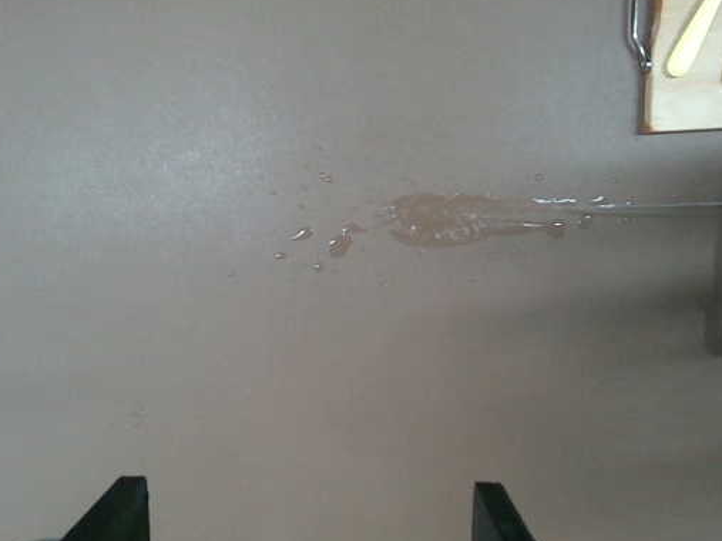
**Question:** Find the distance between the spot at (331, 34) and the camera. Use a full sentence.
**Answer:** By my estimate, the spot at (331, 34) is 0.562 m from the camera.

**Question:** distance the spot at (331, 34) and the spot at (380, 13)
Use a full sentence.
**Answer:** Measured point to point, the spot at (331, 34) and the spot at (380, 13) are 0.053 m apart.

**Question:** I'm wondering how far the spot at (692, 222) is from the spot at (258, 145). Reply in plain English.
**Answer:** Straight-line distance, the spot at (258, 145) to the spot at (692, 222): 0.462 m.

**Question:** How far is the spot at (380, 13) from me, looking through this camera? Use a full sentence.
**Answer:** The z-distance from the camera to the spot at (380, 13) is 0.559 m.

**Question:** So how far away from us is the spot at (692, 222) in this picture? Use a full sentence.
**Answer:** The image puts the spot at (692, 222) at a depth of 0.590 m.

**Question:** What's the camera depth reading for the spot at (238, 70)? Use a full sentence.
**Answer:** The estimated depth of the spot at (238, 70) from the camera is 0.566 m.

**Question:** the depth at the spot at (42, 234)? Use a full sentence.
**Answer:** In camera coordinates, the spot at (42, 234) has a depth of 0.589 m.

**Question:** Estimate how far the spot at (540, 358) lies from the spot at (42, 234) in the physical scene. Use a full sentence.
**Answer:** The real-world distance between the spot at (42, 234) and the spot at (540, 358) is approximately 0.562 m.

